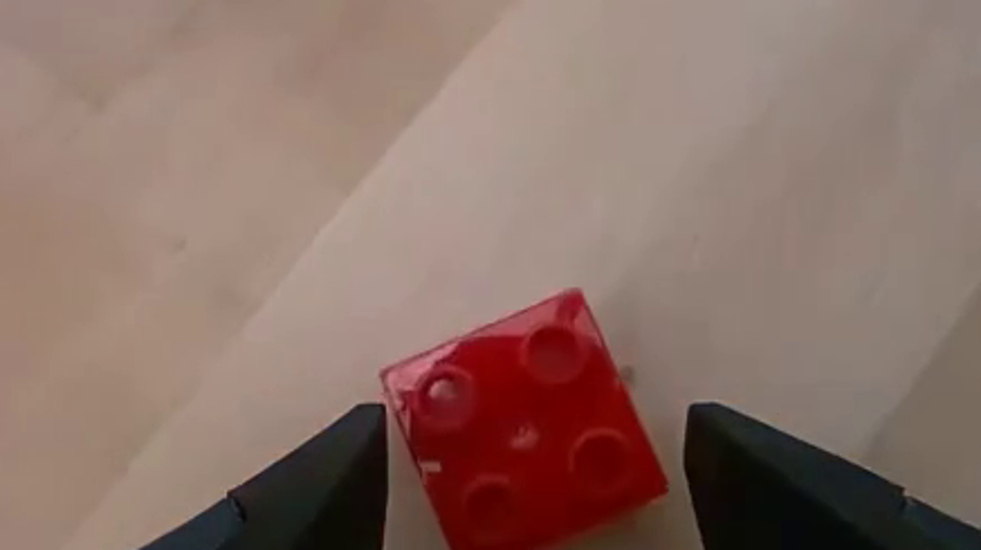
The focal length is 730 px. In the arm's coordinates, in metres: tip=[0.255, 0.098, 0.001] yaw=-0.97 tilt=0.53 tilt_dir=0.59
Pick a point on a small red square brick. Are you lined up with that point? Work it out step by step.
Small red square brick: at (524, 432)
Spot straight below the gripper: (530, 448)
Offset right in the picture: about -0.002 m
Offset up in the picture: about 0.002 m
Picture right, in the arm's axes = (cos(yaw), sin(yaw)) = (cos(-0.97), sin(-0.97)) = (0.565, -0.825)
Picture up, in the arm's axes = (-sin(yaw), cos(yaw)) = (0.825, 0.565)
Move = offset right * picture right + offset up * picture up = -0.002 * (0.565, -0.825) + 0.002 * (0.825, 0.565) = (0.001, 0.003) m
Target = tip + move = (0.255, 0.098) + (0.001, 0.003) = (0.256, 0.101) m
Length of the move = sqrt(0.001^2 + 0.003^2) = 0.003 m
Lined up (within 0.02 m)? 0.003 < 0.02, so yes
